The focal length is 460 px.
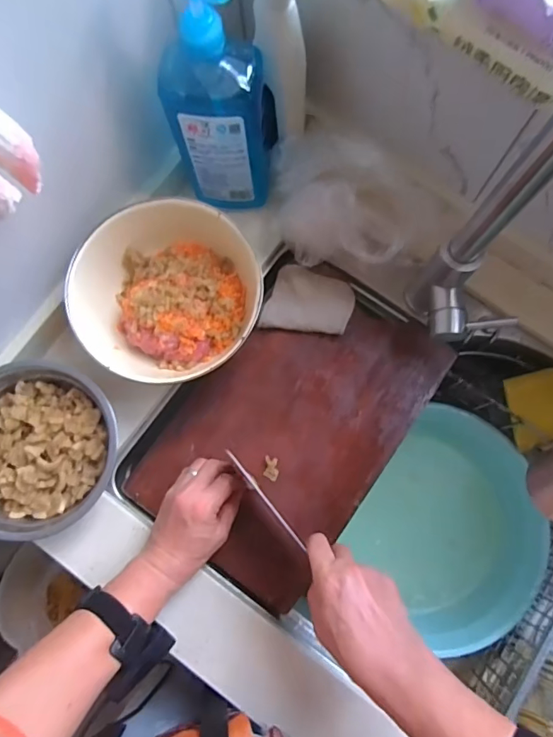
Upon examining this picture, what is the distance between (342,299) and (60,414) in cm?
35.2

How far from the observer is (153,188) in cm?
55.8

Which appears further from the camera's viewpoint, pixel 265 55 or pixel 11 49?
pixel 265 55

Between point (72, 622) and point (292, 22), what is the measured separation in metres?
0.562

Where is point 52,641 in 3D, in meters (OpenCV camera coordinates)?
(-0.183, 0.223, 0.373)

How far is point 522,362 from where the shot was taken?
587 millimetres

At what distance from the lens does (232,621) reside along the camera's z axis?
488 millimetres

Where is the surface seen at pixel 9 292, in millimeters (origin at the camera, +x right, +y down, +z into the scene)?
(-281, -80, 495)

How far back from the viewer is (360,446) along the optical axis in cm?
54.0

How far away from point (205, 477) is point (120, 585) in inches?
4.93

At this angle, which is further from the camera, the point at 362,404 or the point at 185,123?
the point at 362,404

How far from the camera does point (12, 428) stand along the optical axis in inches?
20.03

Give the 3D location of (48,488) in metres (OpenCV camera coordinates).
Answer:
(-0.245, 0.130, 0.497)

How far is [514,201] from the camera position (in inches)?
13.31

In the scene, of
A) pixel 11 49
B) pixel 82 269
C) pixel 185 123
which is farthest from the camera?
pixel 82 269

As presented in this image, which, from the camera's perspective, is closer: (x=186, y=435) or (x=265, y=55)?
(x=265, y=55)

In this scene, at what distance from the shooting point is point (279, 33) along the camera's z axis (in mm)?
424

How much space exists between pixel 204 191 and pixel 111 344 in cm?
21.1

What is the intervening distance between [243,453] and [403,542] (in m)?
0.320

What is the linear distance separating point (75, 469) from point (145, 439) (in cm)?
8.0

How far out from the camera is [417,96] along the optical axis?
1.522 feet

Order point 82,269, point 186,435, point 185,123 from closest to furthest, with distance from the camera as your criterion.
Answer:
point 185,123 < point 82,269 < point 186,435

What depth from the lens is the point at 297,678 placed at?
0.472 m
